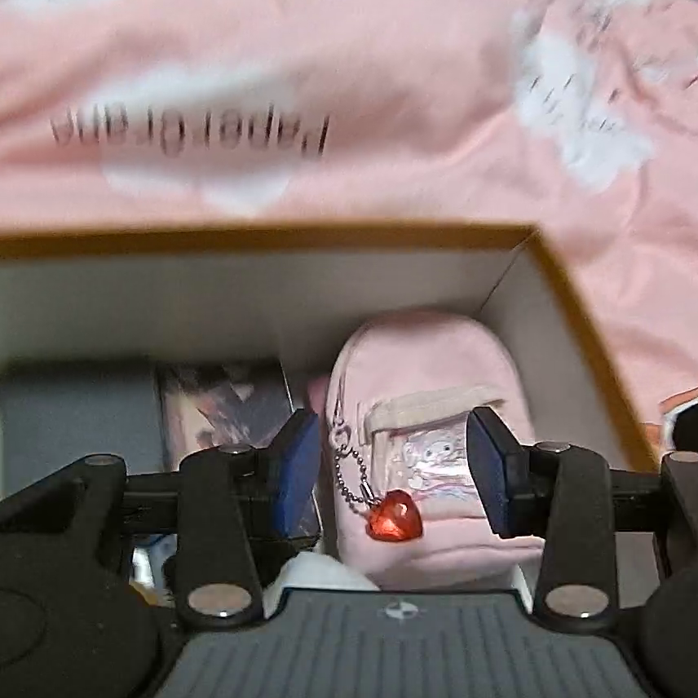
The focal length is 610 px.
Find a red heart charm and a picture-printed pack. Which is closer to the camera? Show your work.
Red heart charm: at (396, 519), depth ≈ 21.7 cm
Picture-printed pack: at (227, 395), depth ≈ 26.5 cm
Depths: 21.7 < 26.5
Closer: red heart charm
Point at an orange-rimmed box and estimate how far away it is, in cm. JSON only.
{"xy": [170, 237], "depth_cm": 20.5}
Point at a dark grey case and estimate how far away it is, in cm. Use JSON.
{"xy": [72, 411], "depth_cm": 22.5}
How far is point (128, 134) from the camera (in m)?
0.340
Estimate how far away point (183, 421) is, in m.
0.249
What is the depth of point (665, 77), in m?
0.728
